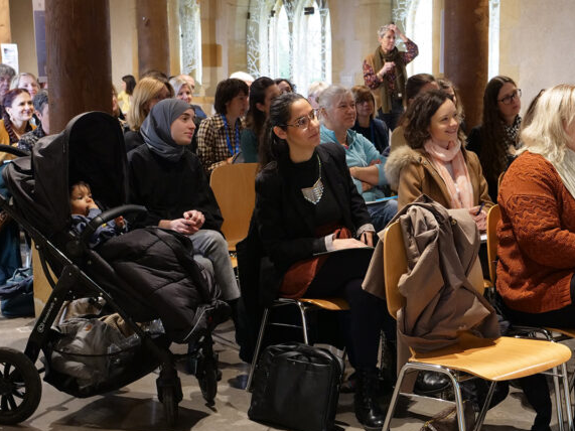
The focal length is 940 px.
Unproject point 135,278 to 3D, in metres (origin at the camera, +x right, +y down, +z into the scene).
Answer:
(-0.57, 0.24, 3.58)

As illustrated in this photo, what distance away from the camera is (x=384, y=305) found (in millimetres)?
3638

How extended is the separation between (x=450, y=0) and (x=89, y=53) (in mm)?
3096

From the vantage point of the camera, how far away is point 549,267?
133 inches

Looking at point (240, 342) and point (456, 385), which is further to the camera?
point (240, 342)

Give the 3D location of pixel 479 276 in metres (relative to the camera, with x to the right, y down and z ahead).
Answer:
(0.68, 0.21, 3.27)

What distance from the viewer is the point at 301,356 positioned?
3.61m

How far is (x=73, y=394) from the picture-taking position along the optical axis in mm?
3682

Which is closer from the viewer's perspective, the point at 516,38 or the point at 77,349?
the point at 77,349

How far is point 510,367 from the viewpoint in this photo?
2850mm

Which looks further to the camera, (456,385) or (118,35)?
(118,35)

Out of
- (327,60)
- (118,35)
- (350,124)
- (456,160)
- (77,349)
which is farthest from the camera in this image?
(118,35)

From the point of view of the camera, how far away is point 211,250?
4286 millimetres

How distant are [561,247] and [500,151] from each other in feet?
5.96

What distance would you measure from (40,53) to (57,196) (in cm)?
303

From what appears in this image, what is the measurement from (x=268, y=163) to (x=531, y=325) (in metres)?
1.29

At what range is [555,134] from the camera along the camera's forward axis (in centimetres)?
358

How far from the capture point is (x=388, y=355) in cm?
415

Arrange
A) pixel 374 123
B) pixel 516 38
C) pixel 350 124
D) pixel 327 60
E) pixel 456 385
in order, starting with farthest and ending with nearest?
pixel 327 60, pixel 516 38, pixel 374 123, pixel 350 124, pixel 456 385

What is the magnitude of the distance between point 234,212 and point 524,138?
69.5 inches

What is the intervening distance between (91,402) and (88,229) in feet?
2.83

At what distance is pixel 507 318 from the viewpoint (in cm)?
351

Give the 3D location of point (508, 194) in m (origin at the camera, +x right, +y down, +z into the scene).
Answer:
(0.82, -0.08, 3.48)
